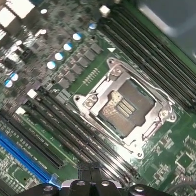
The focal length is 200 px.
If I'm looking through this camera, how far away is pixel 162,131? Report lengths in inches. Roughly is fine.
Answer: 9
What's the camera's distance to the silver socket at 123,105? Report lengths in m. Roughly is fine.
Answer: 0.22
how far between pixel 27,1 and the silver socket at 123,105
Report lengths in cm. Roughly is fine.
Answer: 14
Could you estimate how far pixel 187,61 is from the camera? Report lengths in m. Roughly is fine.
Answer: 0.23
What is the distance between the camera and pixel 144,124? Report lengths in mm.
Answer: 222
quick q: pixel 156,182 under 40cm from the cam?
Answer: yes
